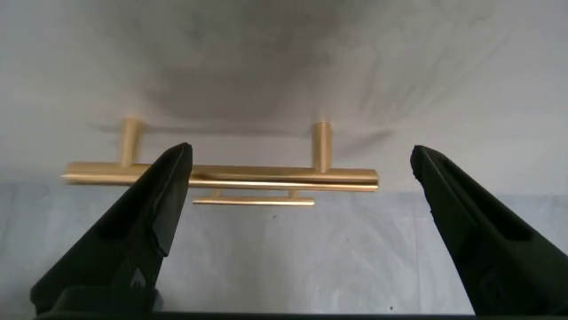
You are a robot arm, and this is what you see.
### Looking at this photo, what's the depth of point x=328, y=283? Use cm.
About 49.5 cm from the camera.

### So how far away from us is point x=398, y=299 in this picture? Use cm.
Roughly 49.1 cm from the viewpoint.

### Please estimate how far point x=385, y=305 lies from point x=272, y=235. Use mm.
226 mm or so.

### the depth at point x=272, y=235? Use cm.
It's about 50.8 cm away.

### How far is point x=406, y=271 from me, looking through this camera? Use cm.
About 49.8 cm from the camera.

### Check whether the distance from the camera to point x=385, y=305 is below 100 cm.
Yes

